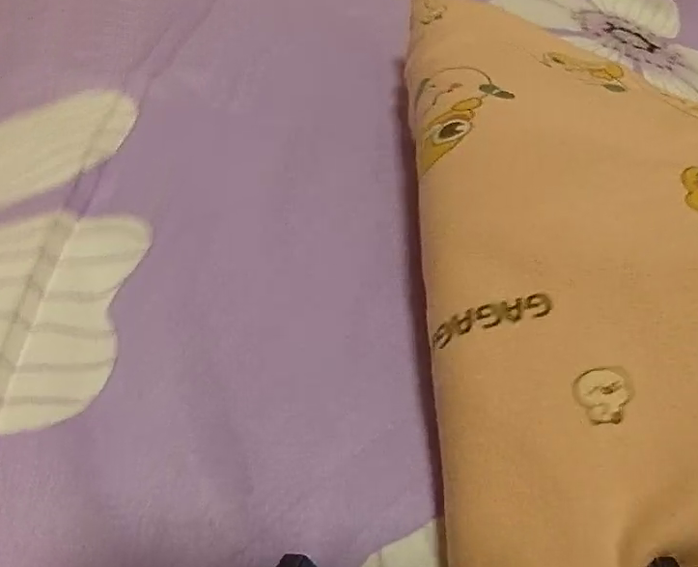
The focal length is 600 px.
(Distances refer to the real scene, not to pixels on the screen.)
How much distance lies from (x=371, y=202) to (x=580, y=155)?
6.7 centimetres

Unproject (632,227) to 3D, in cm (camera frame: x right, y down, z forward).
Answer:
(7.0, -1.6, 13.9)

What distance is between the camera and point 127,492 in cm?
11.3

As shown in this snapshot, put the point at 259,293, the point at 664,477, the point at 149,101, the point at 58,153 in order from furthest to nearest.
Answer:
the point at 149,101, the point at 58,153, the point at 259,293, the point at 664,477

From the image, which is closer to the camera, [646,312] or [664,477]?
[664,477]

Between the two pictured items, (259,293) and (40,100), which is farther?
(40,100)

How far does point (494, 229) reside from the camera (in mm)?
149

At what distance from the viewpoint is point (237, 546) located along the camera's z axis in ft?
0.355

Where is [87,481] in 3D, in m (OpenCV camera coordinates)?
(-0.057, 0.038, 0.113)

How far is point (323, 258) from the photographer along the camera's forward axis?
6.70 inches

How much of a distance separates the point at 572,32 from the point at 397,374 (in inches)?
13.24

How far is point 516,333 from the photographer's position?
0.129 meters

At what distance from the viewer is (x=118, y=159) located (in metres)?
0.189

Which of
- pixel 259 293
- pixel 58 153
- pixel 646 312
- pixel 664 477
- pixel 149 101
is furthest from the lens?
pixel 149 101

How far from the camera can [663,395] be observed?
0.111 meters

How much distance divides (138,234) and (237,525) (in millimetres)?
92

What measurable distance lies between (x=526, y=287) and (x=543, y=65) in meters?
0.102

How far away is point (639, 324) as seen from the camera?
4.80 inches

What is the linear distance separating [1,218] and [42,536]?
0.341 ft

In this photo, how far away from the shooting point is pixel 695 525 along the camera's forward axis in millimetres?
95

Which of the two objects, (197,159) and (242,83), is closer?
(197,159)

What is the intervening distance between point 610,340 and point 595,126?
0.078 metres

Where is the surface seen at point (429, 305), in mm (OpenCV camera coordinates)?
(20, 6, 149)
